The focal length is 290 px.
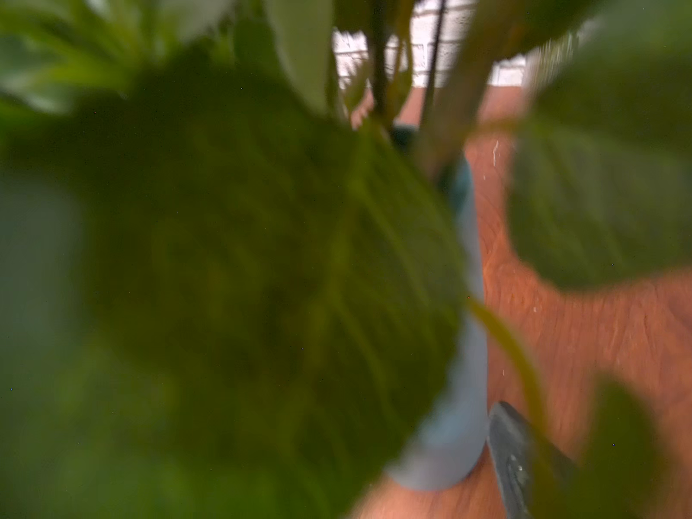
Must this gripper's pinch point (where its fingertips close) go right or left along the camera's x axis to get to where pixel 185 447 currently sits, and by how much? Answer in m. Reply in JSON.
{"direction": "left", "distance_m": 0.034}

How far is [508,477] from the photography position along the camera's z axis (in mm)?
87

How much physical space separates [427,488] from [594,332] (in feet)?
0.569

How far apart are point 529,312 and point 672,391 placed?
0.311 ft

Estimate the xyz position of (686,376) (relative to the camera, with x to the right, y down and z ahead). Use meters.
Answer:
(0.237, 0.076, 0.196)

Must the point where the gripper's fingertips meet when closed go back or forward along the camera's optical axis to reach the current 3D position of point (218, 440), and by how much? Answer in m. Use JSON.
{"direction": "back", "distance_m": 0.034}

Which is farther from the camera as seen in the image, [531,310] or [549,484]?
[531,310]

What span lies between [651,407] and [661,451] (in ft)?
0.082

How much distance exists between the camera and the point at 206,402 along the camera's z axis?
0.062m

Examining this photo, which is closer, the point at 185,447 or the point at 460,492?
the point at 185,447

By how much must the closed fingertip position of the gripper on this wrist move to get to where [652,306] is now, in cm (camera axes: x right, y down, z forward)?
(24.4, -1.3, 13.1)

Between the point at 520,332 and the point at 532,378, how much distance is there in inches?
1.43

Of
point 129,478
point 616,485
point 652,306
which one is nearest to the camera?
point 129,478

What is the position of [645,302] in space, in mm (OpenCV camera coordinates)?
(244, 33, 230)

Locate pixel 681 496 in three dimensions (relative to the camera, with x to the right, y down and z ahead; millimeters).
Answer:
(198, 130, 168)

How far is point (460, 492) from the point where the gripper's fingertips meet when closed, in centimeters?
16.4

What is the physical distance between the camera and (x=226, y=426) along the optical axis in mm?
62

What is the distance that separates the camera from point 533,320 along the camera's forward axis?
0.250 metres

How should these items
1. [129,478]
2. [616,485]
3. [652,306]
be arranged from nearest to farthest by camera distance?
[129,478] → [616,485] → [652,306]

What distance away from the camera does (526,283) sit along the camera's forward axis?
0.271 meters

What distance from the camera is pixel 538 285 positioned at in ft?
0.874

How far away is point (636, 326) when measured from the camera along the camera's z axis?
22.2 centimetres

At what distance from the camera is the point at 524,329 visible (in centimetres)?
24.8

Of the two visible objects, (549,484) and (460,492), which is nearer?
(549,484)

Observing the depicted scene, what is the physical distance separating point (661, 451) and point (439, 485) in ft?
0.462

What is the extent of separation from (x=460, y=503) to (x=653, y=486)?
0.377 ft

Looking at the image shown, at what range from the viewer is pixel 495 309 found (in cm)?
26.7
